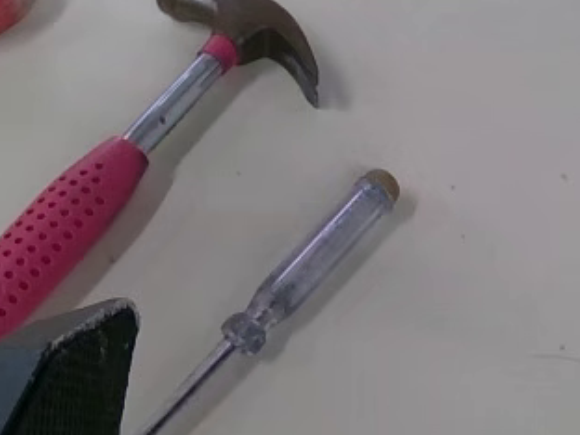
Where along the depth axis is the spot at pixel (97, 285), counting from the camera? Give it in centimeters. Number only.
20.6
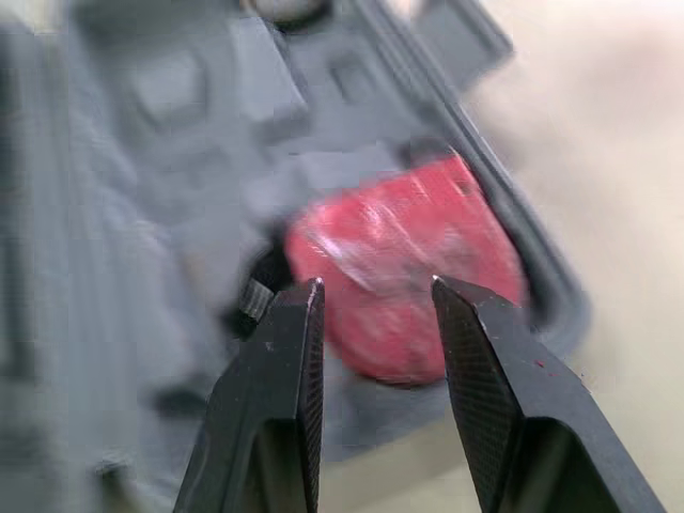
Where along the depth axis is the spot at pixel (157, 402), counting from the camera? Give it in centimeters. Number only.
10.9
